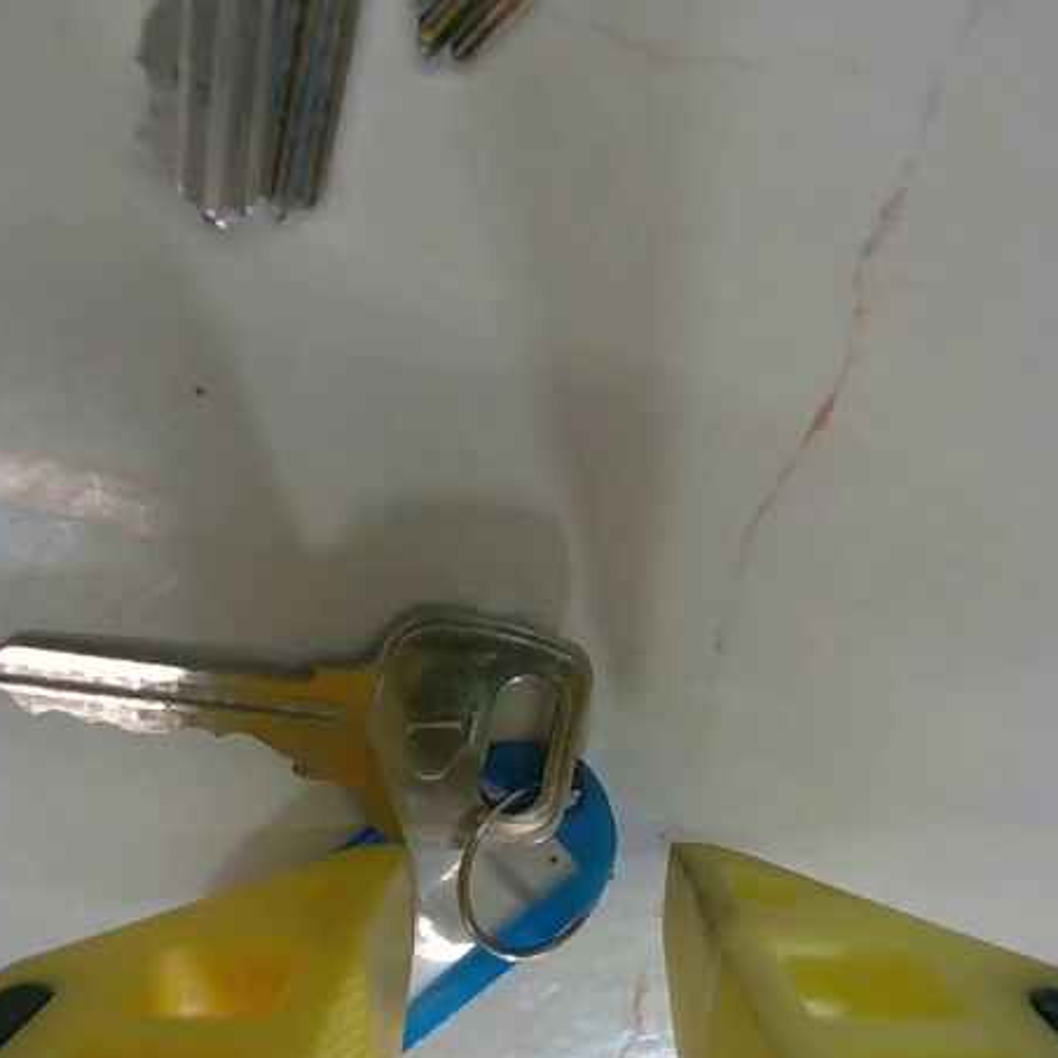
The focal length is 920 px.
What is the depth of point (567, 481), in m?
0.079
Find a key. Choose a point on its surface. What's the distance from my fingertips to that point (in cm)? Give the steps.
Where the fingertips would meet: pixel (542, 890), depth ≈ 9.4 cm
Key: pixel (396, 724), depth ≈ 8.5 cm
Ahead = object depth − fingertip depth = 8.5 − 9.4 = -0.9 cm
Right of the fingertips ≈ -1.4 cm
Down from the fingertips ≈ -1.9 cm
Straight-line distance = √(ahead² + right² + down²) = √((-0.9)² + (-1.4)² + (-1.9)²) = 2.5 cm
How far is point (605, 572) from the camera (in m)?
0.083
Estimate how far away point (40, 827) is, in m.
0.090
